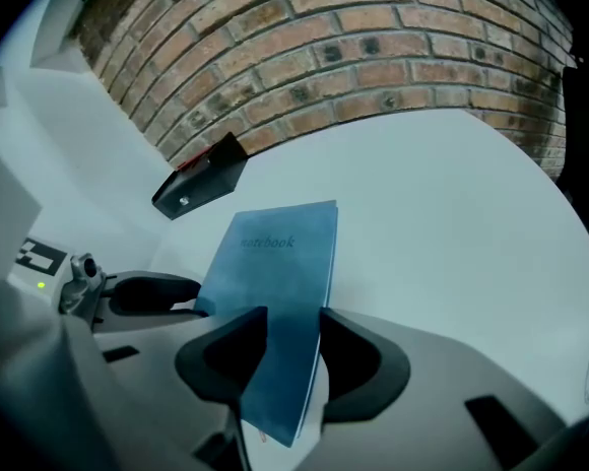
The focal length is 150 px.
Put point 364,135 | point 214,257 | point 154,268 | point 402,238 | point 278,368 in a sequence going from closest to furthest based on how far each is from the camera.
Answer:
1. point 278,368
2. point 402,238
3. point 214,257
4. point 364,135
5. point 154,268

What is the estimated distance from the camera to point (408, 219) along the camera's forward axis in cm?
12.3

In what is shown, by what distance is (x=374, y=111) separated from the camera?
0.844ft

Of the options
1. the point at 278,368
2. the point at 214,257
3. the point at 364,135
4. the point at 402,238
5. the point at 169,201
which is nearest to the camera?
the point at 278,368

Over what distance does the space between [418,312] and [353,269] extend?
59 millimetres

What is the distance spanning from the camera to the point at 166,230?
35.5cm

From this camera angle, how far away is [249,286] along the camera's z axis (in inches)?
5.19

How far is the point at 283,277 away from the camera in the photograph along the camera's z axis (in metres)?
0.125

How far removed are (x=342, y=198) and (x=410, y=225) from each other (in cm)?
7.8

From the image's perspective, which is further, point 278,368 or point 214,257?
point 214,257

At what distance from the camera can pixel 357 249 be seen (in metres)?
0.129

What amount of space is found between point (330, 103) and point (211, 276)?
14.78 inches

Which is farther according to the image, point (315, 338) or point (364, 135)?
point (364, 135)

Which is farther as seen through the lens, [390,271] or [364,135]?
[364,135]

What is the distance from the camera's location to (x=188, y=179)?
0.872 ft

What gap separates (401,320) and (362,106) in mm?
381

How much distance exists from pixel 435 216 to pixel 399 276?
71 mm

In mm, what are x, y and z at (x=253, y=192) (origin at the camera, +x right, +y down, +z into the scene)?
(-71, -74, 255)

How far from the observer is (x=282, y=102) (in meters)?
0.261

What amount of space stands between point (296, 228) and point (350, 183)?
3.80 inches

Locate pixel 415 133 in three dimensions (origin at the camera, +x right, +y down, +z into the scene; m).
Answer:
(0.202, -0.171, 0.188)

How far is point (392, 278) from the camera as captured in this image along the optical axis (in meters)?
0.104

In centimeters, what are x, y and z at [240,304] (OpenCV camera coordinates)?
(-4.9, 6.2, 12.8)
